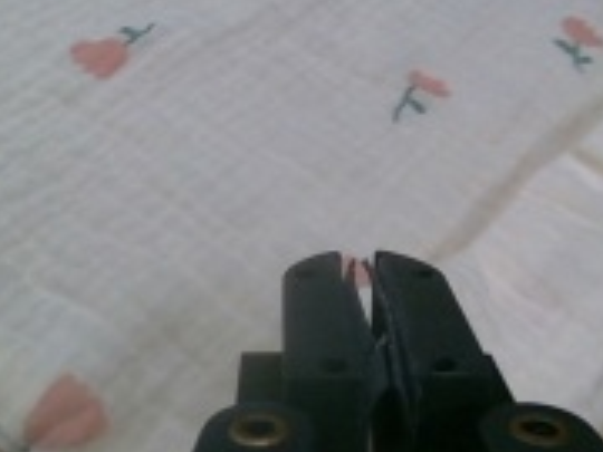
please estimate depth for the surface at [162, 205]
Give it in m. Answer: ~0.176 metres
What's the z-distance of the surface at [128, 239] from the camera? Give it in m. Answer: ~0.168 metres
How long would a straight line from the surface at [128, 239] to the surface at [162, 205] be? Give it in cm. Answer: ~1.3 centimetres
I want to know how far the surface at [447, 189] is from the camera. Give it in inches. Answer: ~8.0 inches
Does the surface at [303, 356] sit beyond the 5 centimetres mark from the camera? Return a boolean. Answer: true
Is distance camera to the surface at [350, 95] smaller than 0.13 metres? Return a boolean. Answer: false
